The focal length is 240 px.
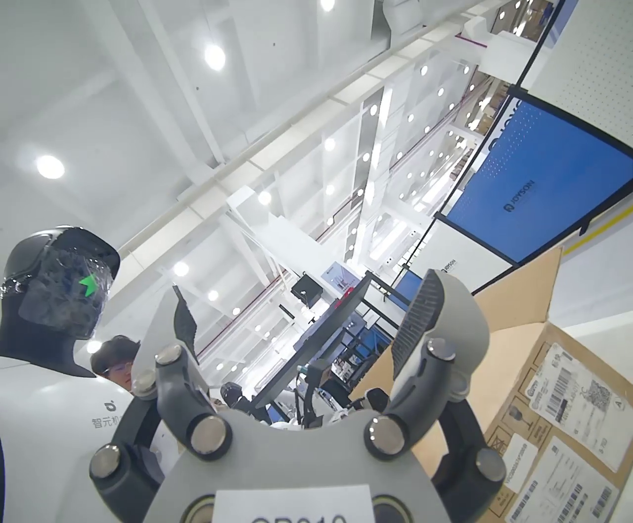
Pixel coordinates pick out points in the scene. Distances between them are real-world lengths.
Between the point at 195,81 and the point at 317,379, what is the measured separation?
152.23 inches

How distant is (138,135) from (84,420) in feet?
12.49

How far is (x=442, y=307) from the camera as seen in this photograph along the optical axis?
8.1 centimetres

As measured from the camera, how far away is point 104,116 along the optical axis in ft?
8.72

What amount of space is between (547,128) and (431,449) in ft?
8.30

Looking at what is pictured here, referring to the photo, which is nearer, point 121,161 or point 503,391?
point 503,391

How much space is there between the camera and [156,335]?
8.8 cm

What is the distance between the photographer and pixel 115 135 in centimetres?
284.3

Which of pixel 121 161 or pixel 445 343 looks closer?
pixel 445 343

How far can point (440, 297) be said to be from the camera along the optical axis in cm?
8.5

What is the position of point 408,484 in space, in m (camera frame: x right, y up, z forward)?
(0.021, -0.050, 0.050)

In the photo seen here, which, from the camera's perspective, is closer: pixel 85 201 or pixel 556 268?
pixel 556 268

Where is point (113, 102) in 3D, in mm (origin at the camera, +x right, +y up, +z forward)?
(-2342, 1824, 2634)

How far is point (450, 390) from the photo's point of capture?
0.07 meters

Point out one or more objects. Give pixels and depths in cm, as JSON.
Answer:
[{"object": "box", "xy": [544, 386], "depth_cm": 23.9}]

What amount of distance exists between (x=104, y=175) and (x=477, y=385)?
13.776 ft

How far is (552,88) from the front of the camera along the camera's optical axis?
1.51 m

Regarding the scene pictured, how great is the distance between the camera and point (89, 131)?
2.65m
